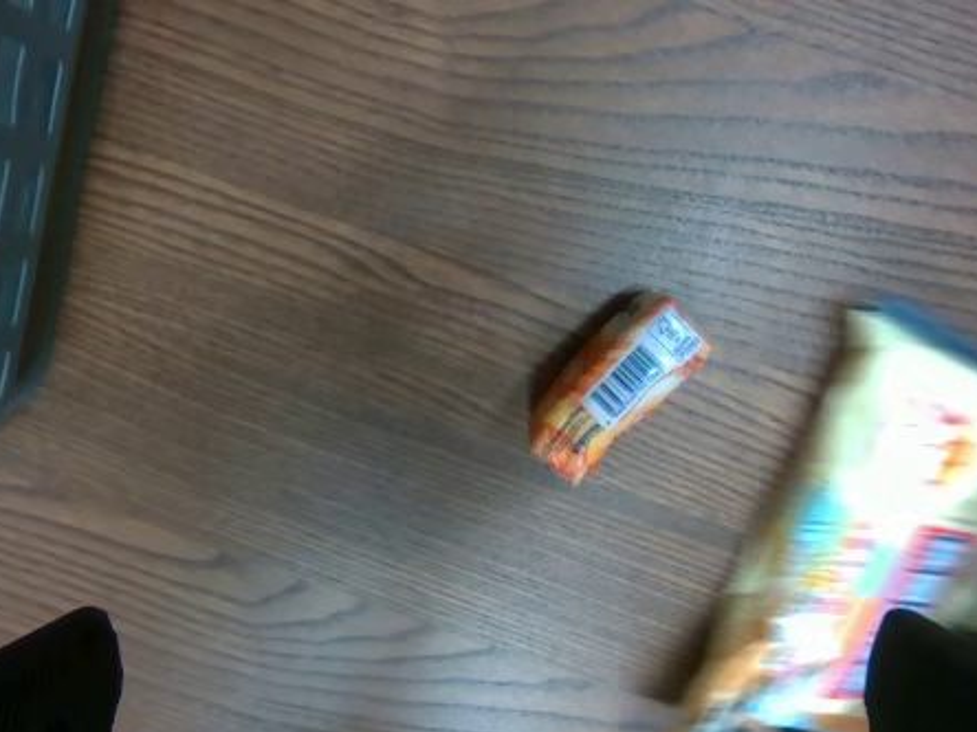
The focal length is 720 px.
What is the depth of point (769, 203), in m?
0.29
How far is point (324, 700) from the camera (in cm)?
34.6
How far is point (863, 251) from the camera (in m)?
0.29
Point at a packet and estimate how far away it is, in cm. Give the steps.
Position in the image: (645, 352)
Edges: (538, 456), (681, 316)
Span in pixels = sqrt((681 - 538)^2 + (456 - 316)^2) = 200 px
True span: about 7.1 cm
Distance from the camera = focal length * true span / span in pixels = 720 * 7.1 / 200 = 25.6 cm
